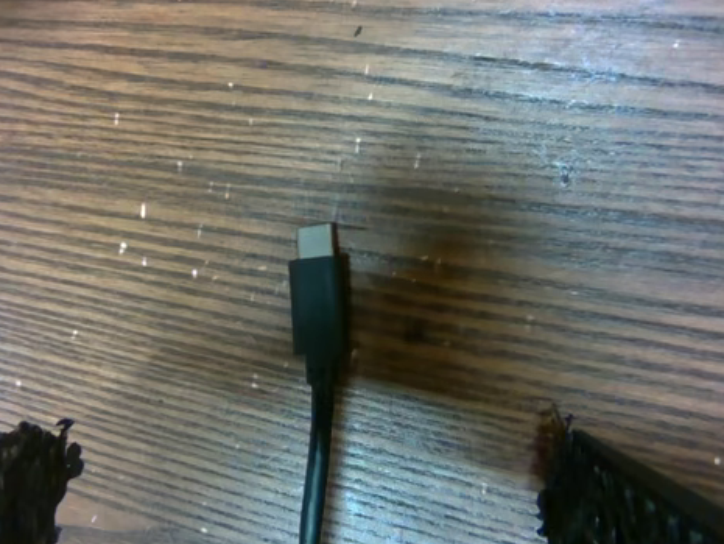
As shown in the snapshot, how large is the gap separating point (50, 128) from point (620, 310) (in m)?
0.14

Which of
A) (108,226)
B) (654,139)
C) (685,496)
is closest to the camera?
(685,496)

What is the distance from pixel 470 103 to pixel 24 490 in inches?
4.16

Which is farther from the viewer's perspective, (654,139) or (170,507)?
(170,507)

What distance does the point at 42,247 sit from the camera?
0.404 ft

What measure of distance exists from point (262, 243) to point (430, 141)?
43 mm

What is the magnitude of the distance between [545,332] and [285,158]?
65mm

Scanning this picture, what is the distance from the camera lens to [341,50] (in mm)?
106

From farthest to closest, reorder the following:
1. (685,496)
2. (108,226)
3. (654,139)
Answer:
1. (108,226)
2. (654,139)
3. (685,496)

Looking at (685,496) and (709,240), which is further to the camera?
(709,240)

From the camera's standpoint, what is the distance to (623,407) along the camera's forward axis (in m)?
0.10

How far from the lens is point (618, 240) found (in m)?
0.10

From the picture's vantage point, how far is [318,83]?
4.23 inches

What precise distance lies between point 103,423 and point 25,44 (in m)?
0.10

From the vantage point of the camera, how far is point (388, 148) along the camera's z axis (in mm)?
106

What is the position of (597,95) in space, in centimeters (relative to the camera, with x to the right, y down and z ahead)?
(4.4, -3.3, 9.9)

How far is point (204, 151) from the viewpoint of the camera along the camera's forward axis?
11.3cm

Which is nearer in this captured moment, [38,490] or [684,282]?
[38,490]

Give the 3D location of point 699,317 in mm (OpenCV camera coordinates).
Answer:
(63, 8, 100)

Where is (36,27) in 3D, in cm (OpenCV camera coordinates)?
(-8.1, -6.1, 11.7)

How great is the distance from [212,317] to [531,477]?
0.08 meters

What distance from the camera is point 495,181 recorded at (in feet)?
0.34

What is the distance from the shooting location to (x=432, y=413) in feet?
0.36
